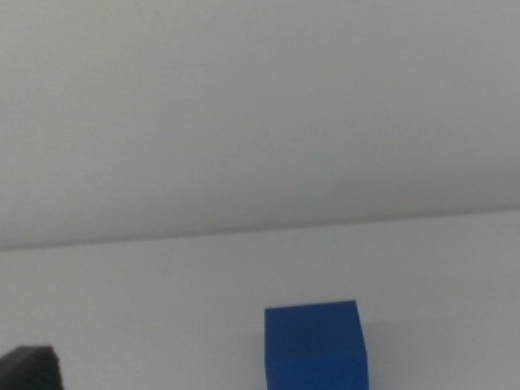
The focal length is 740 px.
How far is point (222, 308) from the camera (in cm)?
49.0
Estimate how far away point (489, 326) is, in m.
0.456
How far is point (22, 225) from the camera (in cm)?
61.5
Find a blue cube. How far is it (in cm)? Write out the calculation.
Position in the image: (314, 333)
Opposite edges: (266, 376), (366, 365)
Size in the image = √((366 − 266)² + (376 − 365)²) = 101 px
Real size ≈ 4.8 cm
Depth = focal length × real size / size in the image = 740 × 4.8 / 101 = 35.2 cm
